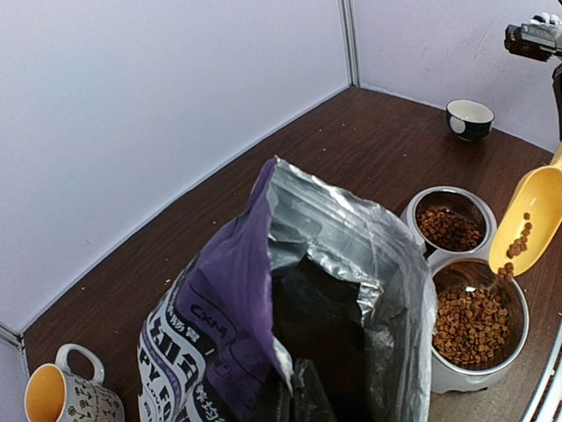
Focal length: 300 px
**Question:** Pixel column 68, row 37 — depth? Write numbers in words.
**Answer:** thirty-four centimetres

**Question:** Range to pixel column 219, row 310? Write numbers in words.
**Answer:** twelve centimetres

**Question:** Where along the depth axis is pixel column 58, row 392, counting from the camera? Write numbers in words.
**Answer:** twenty-six centimetres

**Question:** what is distance of pixel column 464, row 55 to the camera
Write numbers in words.
**Answer:** fifty-eight centimetres

**Question:** distance from camera to pixel column 477, row 288? Write numbers in words.
**Answer:** thirty-one centimetres

